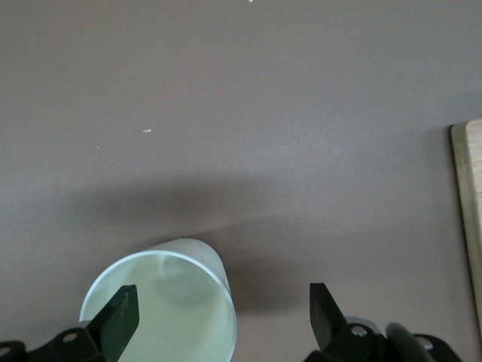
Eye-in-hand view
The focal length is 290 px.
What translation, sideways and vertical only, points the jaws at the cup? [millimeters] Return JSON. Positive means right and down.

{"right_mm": -31, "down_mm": 41}

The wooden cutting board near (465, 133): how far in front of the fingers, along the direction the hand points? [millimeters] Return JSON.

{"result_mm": 50}

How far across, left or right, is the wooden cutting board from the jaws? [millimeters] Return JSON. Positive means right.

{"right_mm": 170}

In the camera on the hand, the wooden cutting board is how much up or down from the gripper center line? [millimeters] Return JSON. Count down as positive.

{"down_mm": -89}

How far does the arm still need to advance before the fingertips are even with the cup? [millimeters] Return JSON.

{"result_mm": 50}

